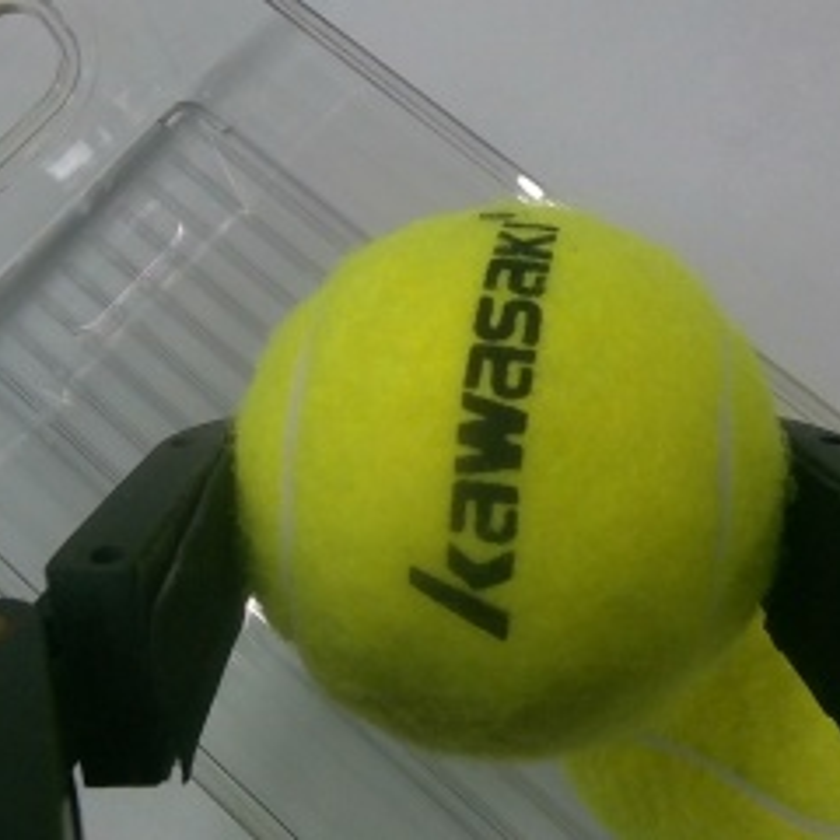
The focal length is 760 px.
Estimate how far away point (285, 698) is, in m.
0.177
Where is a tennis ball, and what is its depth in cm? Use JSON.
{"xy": [509, 446], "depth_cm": 5.9}
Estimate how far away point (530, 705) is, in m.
0.063
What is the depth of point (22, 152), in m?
0.199
